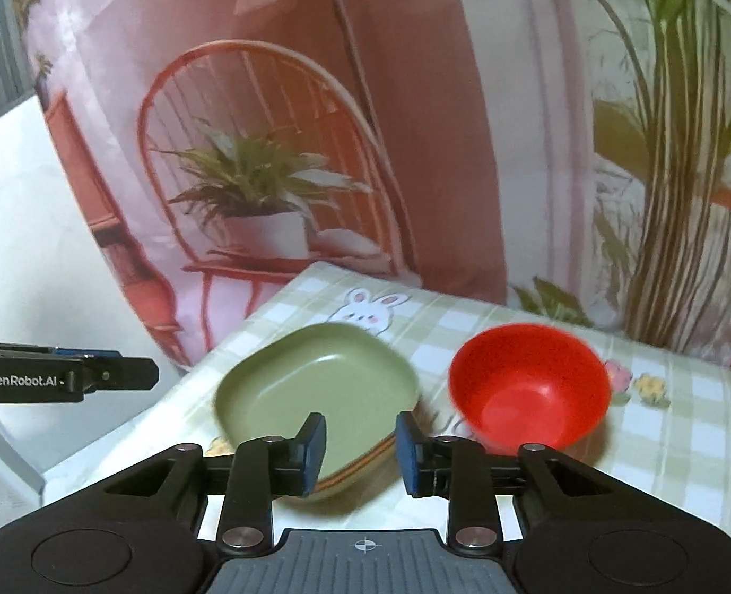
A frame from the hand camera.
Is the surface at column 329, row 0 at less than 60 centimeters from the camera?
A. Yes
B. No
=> A
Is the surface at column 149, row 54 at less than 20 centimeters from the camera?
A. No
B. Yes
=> A
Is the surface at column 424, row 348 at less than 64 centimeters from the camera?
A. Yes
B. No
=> A
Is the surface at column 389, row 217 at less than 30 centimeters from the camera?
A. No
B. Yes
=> A
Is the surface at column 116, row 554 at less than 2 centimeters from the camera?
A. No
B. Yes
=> A
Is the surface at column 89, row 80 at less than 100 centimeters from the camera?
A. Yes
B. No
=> A
